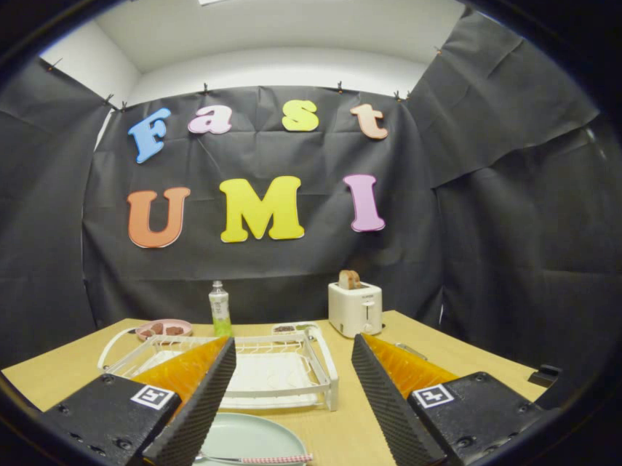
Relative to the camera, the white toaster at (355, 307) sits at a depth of 644 mm.
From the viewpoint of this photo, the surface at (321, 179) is 1074 mm away.
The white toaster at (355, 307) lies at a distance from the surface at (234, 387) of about 422 mm.
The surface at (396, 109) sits 1176 mm from the camera.
